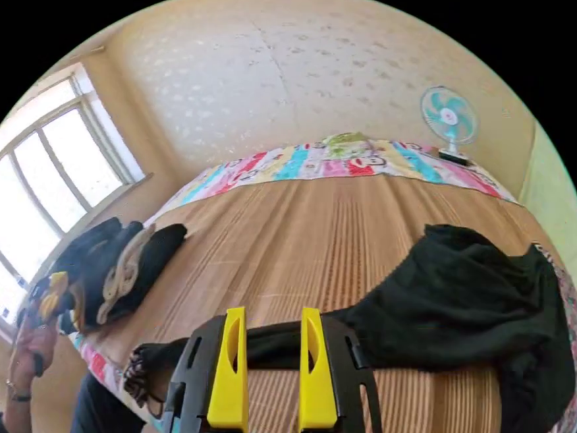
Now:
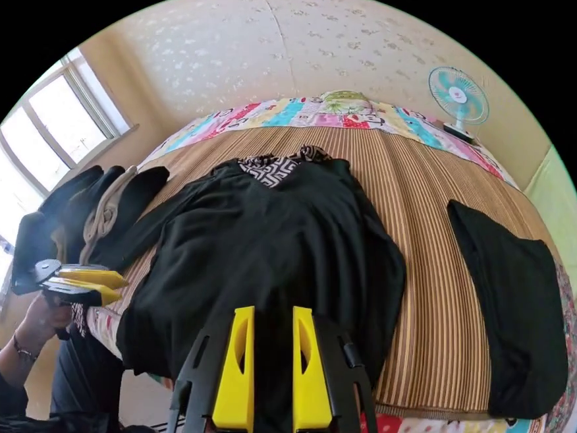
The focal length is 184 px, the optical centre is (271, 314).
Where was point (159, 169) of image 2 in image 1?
[176, 227]
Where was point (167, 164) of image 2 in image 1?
[184, 219]
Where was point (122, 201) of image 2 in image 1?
[142, 260]
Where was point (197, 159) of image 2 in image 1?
[213, 216]
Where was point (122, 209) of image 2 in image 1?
[141, 270]
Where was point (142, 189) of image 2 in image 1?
[162, 247]
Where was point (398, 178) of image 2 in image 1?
[407, 231]
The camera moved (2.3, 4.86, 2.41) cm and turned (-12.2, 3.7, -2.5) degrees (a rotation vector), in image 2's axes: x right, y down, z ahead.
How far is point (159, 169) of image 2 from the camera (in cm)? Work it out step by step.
Same point in image 1: (176, 227)
Lens distortion: too large to triangulate
Estimated depth ≈ 41.0 cm
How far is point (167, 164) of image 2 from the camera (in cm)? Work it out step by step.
Same point in image 1: (184, 219)
Lens distortion: too large to triangulate
Estimated depth ≈ 54.4 cm
